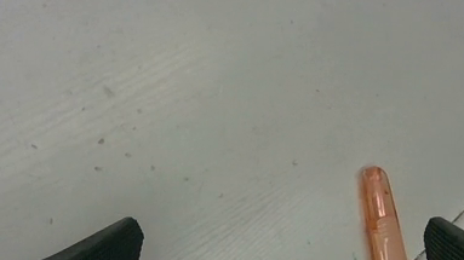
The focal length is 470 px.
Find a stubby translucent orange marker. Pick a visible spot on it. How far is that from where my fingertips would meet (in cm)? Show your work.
Where the fingertips would meet: pixel (276, 248), depth ~ 14.8 cm
Stubby translucent orange marker: pixel (383, 227), depth ~ 33.4 cm
Ahead = object depth - fingertip depth = 33.4 - 14.8 = 18.6 cm
Right of the fingertips ~ 6.5 cm
Down from the fingertips ~ 1.6 cm
Distance = sqrt(ahead**2 + right**2 + down**2) = sqrt(18.6**2 + 6.5**2 + 1.6**2) = 19.8 cm
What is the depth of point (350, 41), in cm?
35.7
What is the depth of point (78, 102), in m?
0.26
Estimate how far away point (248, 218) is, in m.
0.30
